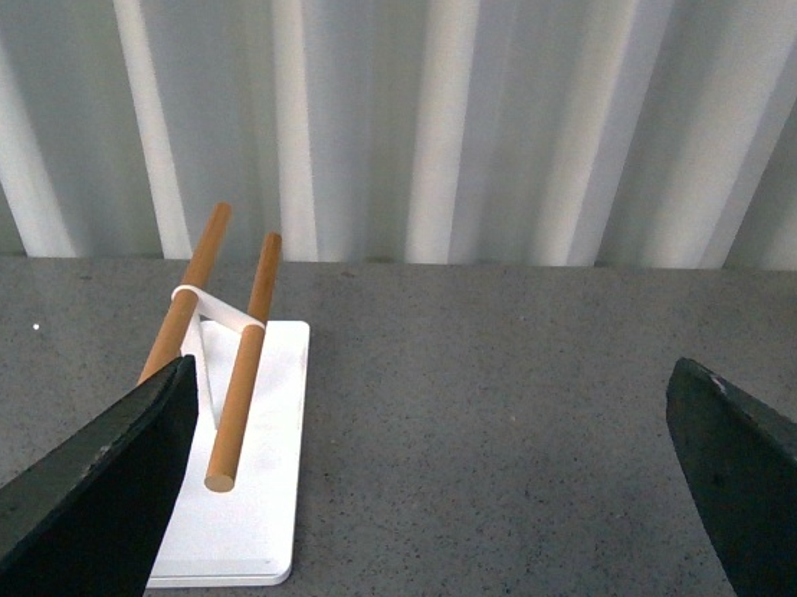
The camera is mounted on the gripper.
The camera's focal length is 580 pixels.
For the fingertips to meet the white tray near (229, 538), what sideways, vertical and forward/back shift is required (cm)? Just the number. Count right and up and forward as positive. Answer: (-10.3, -27.2, 15.3)
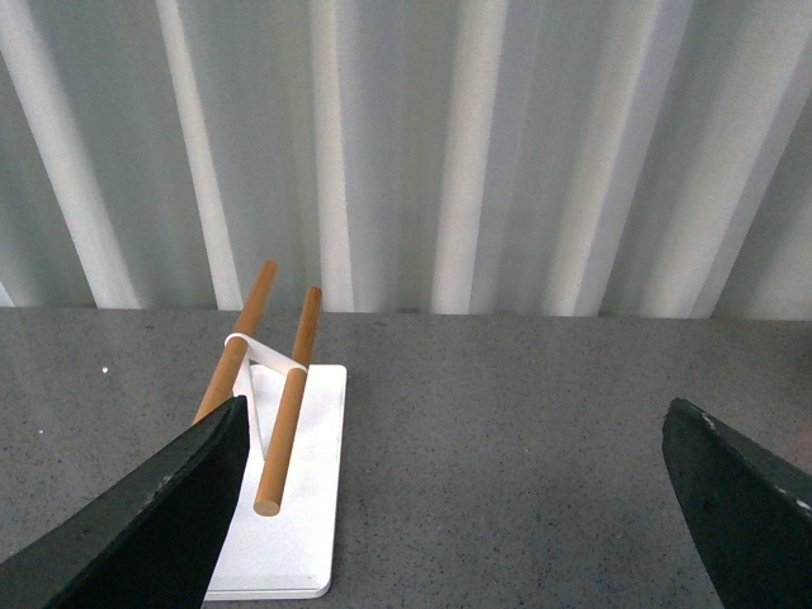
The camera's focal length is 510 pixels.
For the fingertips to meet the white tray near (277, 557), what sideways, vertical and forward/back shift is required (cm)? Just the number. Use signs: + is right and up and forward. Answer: (-10.3, -27.2, 15.3)
